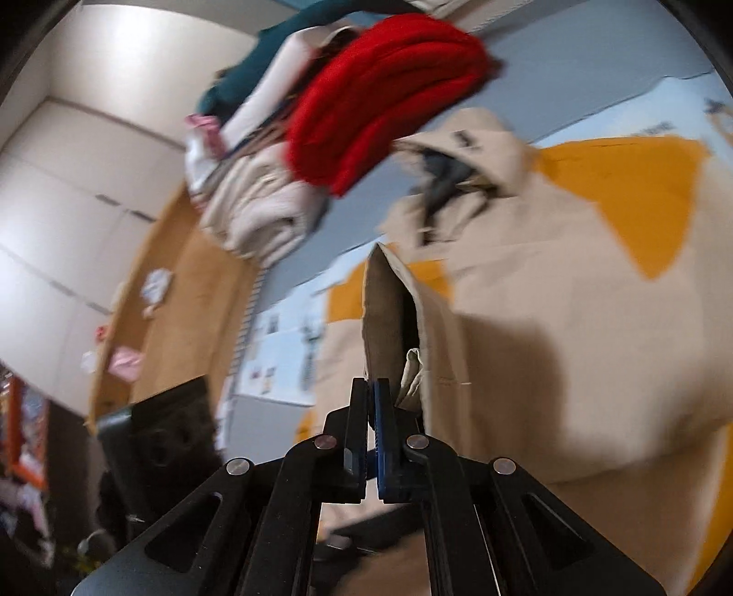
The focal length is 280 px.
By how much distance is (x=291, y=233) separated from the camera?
2.830 feet

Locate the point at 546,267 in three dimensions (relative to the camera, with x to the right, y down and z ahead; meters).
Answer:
(0.150, -0.036, 0.202)

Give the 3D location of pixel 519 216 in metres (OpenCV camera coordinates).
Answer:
(0.141, -0.087, 0.225)

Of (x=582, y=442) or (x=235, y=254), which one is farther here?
(x=235, y=254)

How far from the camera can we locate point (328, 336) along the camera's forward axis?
1.358 feet

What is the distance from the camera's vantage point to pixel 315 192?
0.764 m

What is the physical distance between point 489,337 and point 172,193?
1.443 metres

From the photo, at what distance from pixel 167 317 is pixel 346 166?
90.8 cm

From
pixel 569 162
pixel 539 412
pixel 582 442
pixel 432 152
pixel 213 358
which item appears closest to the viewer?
pixel 582 442

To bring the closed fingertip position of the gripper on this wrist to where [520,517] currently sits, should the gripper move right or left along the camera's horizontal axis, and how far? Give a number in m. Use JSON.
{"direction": "right", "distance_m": 0.034}

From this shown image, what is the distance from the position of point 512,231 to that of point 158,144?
174.0cm

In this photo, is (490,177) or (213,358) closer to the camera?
(490,177)

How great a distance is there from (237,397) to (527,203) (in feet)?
3.313

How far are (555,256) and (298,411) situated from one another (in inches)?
18.63

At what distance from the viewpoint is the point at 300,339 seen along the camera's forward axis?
0.604 meters

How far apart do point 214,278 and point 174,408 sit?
1130 millimetres

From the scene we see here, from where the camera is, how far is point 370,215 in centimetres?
55.5

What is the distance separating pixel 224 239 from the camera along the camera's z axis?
1093mm

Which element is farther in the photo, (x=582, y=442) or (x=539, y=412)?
(x=539, y=412)

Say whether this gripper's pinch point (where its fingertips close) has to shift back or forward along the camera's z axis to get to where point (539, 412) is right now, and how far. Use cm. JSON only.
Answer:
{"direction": "forward", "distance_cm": 3.8}

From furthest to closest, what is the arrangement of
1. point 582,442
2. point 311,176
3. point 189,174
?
point 189,174 > point 311,176 > point 582,442

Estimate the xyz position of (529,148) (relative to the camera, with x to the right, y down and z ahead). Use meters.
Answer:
(0.152, -0.152, 0.203)

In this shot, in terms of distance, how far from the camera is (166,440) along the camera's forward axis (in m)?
0.107

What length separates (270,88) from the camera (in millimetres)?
538

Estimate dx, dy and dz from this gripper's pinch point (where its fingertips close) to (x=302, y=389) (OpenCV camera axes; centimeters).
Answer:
(-12.6, 11.3, 38.2)

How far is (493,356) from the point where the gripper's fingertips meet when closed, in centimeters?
13.3

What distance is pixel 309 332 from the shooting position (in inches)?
22.76
